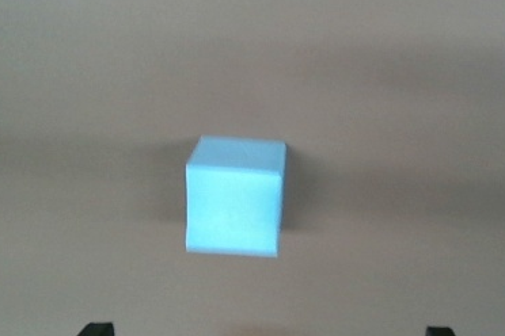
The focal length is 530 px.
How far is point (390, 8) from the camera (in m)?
0.360
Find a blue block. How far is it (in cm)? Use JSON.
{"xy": [235, 175], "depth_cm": 33.2}
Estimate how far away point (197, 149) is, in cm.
36.3
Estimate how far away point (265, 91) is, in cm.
37.9
